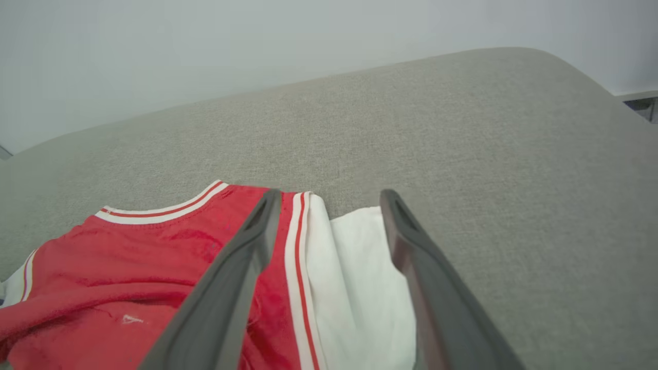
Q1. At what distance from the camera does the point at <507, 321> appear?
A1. approximately 147 millimetres

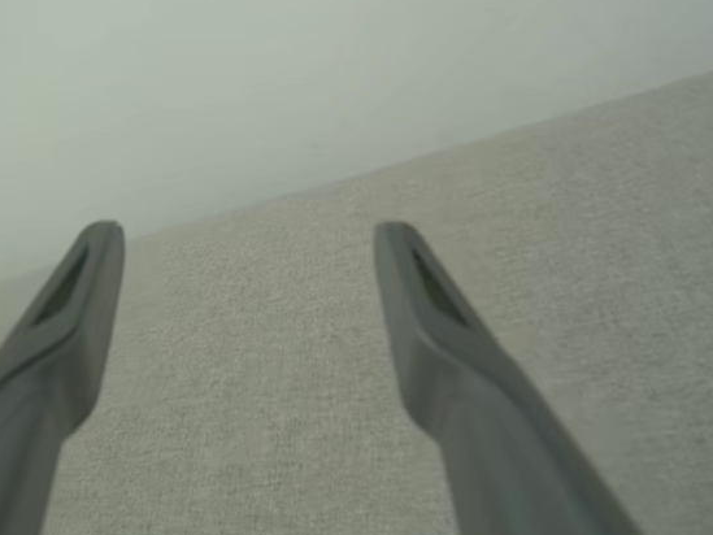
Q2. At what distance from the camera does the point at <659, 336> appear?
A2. approximately 277 millimetres

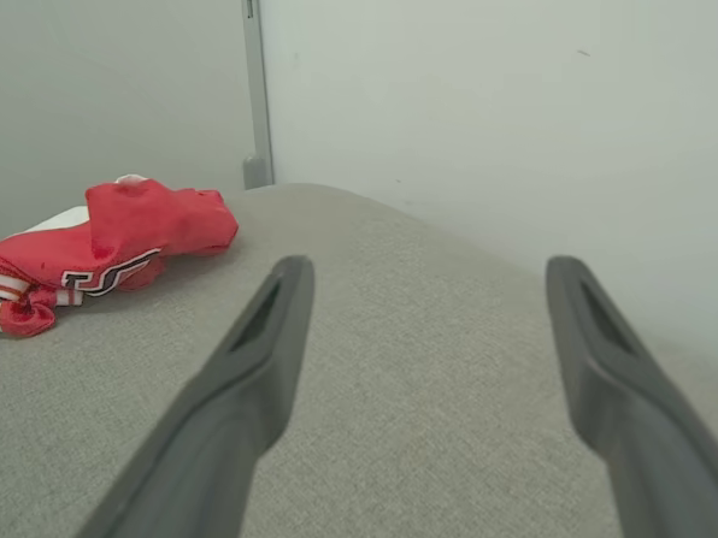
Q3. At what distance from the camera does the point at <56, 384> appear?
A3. approximately 381 millimetres

